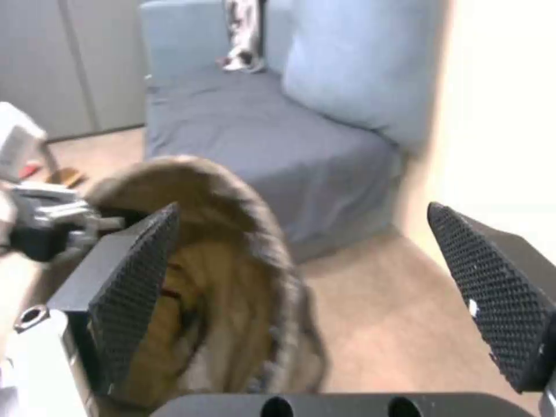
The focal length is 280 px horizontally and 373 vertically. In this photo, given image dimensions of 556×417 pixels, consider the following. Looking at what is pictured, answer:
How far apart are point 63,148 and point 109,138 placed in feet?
0.855

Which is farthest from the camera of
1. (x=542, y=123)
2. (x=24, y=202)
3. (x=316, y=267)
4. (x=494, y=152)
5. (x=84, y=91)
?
(x=84, y=91)

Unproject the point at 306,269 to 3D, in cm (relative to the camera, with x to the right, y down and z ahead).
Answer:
(9.8, 14.9, 92.7)

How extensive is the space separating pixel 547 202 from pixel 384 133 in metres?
0.394

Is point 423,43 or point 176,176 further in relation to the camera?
point 423,43

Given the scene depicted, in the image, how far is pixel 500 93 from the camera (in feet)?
2.051

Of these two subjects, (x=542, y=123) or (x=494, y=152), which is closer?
(x=542, y=123)

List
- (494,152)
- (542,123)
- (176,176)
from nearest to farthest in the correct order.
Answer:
(176,176) → (542,123) → (494,152)

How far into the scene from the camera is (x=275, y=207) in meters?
0.760

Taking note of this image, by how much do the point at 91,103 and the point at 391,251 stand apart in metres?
1.933

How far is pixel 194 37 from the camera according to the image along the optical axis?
5.705 feet

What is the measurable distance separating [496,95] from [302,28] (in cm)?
65.5

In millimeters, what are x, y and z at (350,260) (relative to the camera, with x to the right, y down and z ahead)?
(248, 129, 945)

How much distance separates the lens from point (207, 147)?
84.6cm

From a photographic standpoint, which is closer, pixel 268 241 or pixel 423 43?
pixel 268 241

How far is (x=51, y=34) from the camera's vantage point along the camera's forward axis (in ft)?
5.343

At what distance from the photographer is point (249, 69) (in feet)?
5.126

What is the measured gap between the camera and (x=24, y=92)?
5.533 ft

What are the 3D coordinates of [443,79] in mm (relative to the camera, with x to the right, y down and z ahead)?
(449, -261, 747)

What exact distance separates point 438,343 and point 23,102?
2.306 metres

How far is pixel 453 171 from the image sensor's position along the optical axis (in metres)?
0.782

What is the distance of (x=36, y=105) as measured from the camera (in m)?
1.733

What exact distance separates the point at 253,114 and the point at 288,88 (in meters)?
0.204
